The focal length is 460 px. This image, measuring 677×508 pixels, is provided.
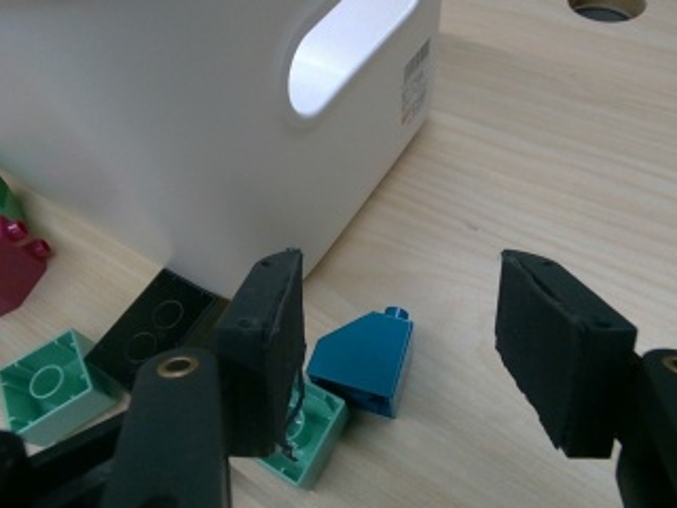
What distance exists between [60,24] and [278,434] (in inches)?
3.35

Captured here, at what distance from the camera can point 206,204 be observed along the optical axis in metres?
0.14

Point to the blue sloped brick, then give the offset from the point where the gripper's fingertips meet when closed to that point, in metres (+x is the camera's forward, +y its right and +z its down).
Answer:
[362,358], offset (0.050, -0.006, 0.030)

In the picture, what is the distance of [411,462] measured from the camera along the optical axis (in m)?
0.17

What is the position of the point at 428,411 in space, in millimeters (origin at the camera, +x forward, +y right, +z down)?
(177, 35, 61)

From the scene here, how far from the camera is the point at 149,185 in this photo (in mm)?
130

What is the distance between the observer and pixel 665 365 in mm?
65

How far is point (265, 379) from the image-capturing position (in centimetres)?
7.3

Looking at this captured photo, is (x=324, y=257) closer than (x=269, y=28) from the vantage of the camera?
No

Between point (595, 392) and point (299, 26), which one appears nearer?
point (595, 392)

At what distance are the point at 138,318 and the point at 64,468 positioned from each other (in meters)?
0.14

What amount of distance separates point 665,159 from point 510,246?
0.324 ft

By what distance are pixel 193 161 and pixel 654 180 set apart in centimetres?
21.9

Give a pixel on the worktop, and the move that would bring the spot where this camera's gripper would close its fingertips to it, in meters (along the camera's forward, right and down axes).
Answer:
(654, 180), offset (0.108, 0.143, -0.043)

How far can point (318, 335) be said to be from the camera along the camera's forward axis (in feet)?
0.66

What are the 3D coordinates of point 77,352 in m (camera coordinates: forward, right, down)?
(0.185, -0.103, 0.039)

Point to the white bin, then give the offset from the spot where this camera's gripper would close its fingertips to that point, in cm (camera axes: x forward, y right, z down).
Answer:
(157, 117), offset (-0.3, -5.6, -3.8)

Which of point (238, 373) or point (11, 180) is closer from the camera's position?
point (238, 373)

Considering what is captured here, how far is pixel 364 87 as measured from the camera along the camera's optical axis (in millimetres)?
168

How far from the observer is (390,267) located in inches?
8.43

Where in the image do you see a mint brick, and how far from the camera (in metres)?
(309, 430), 0.165 metres
